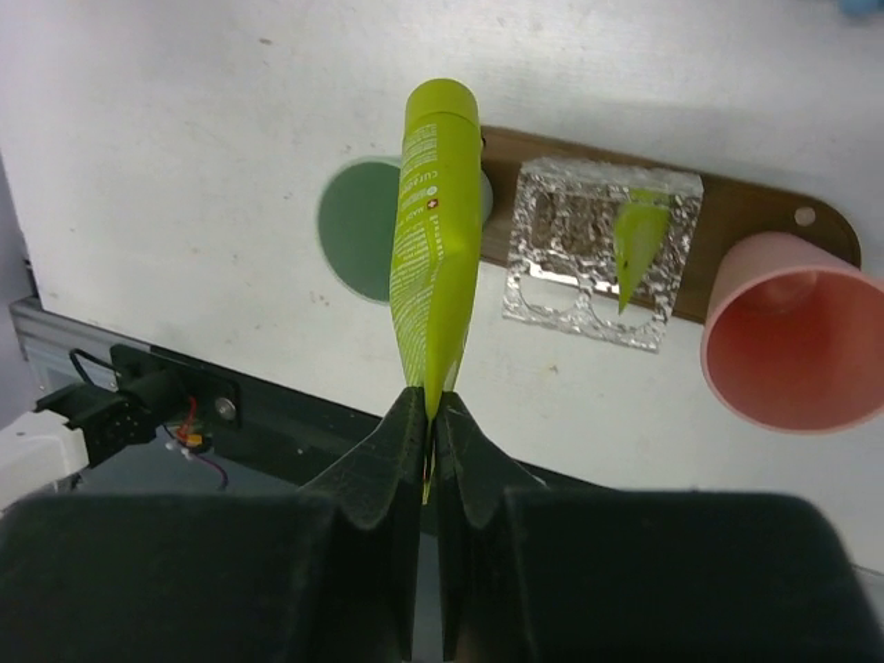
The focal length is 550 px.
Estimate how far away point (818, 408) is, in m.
0.274
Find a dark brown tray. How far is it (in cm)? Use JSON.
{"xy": [738, 210], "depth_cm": 35.4}
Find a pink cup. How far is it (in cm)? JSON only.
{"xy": [793, 334], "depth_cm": 33.8}
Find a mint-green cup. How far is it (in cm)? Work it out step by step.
Position in the image: (357, 203)
Opposite edges: (350, 288), (362, 158)
Size in pixels = √((362 - 350)² + (288 - 158)²) = 131 px
Real size ≈ 7.8 cm
Depth = focal length · real size / size in pixels = 550 · 7.8 / 131 = 32.7 cm
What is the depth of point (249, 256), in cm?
56.0
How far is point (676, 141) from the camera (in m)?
0.375
